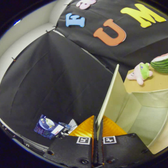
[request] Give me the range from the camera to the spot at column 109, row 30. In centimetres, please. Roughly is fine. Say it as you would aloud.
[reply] fifty centimetres
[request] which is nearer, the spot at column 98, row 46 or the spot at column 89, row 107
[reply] the spot at column 98, row 46
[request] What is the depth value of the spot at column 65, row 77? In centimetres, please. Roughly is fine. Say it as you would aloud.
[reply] eighty-four centimetres
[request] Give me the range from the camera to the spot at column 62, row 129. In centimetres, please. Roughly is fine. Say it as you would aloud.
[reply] seventy-three centimetres
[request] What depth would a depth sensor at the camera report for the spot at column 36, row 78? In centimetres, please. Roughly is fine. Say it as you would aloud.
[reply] seventy-six centimetres
